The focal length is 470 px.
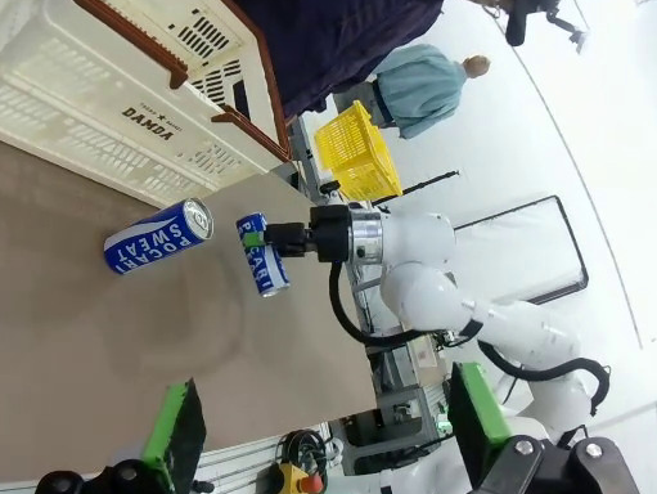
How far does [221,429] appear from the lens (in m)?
0.616

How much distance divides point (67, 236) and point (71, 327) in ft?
0.349

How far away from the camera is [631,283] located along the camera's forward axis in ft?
12.316

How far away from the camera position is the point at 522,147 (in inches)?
176.17

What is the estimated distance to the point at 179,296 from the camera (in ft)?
2.074

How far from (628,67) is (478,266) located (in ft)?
9.145

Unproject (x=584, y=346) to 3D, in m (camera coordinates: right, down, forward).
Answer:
(2.406, 0.912, 3.838)

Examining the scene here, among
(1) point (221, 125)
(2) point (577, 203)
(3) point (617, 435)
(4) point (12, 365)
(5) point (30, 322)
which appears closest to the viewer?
(4) point (12, 365)

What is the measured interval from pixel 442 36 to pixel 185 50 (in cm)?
509.1

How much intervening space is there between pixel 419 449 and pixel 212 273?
2.512 m

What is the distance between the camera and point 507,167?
4.519 metres

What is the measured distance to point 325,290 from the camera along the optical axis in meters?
1.195

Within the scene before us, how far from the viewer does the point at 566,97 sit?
14.169 ft

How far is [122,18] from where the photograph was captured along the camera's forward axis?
0.336 meters

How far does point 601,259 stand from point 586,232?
11.77 inches

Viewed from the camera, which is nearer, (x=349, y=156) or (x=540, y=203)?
(x=349, y=156)

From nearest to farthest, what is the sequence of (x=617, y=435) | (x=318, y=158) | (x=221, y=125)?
(x=221, y=125) → (x=318, y=158) → (x=617, y=435)

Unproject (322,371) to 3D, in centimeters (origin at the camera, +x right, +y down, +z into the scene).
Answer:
(-1.3, 27.4, 100.1)

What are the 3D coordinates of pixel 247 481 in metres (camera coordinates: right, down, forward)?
(-0.157, 0.467, 0.835)

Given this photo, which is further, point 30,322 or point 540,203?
point 540,203

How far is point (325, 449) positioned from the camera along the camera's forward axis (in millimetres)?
1125

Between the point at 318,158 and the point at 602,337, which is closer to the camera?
the point at 318,158

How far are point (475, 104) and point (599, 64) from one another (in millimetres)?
1523
